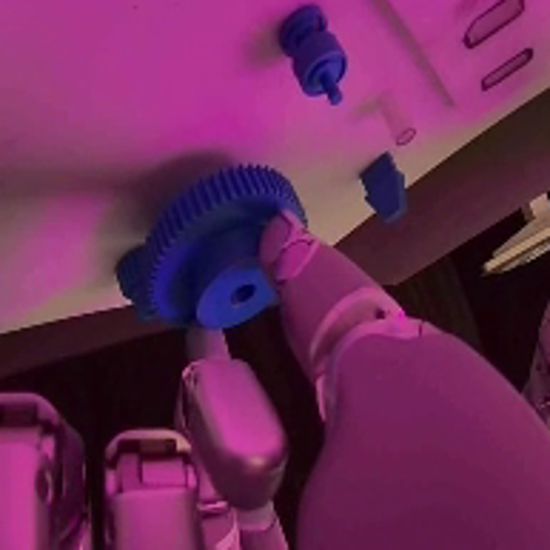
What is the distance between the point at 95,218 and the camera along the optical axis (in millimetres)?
128

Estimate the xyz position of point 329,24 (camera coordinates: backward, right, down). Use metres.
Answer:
(-0.106, 0.014, -0.059)

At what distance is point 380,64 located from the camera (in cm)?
13.0

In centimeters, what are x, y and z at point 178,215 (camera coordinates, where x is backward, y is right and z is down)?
(-12.1, -3.0, -1.6)

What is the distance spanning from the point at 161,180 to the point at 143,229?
0.03 m

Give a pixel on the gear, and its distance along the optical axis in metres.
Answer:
(215, 246), 0.127 metres

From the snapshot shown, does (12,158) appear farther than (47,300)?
No

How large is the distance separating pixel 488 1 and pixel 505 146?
19.2 cm

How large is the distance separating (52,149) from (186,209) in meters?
0.04

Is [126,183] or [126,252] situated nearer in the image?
[126,183]

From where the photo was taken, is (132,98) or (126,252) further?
(126,252)

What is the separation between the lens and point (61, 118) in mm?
88

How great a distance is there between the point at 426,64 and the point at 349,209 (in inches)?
4.32

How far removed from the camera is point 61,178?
104mm

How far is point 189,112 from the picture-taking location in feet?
0.37

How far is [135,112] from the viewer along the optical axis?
0.331ft

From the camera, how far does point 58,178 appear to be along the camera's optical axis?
103mm

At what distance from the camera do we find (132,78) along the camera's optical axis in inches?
3.59
